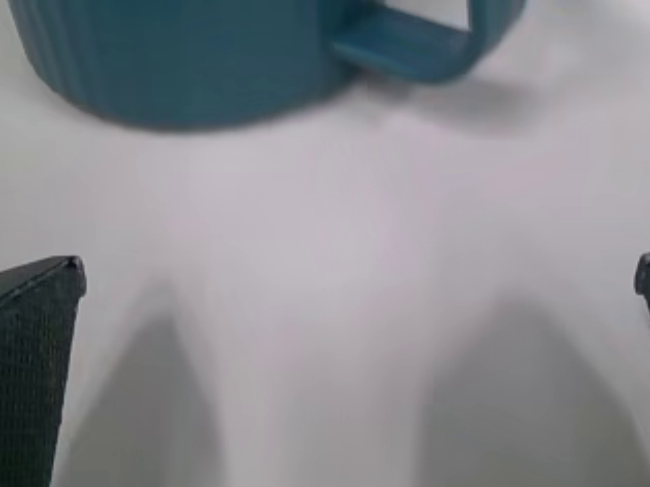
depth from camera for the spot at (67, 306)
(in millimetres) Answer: About 93 mm
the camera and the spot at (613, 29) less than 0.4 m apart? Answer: Yes
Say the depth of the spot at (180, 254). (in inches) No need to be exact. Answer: About 5 in
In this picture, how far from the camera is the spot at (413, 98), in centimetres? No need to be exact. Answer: About 16 cm
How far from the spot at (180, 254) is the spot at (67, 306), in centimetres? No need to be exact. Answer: About 4 cm
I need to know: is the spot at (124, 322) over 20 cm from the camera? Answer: No
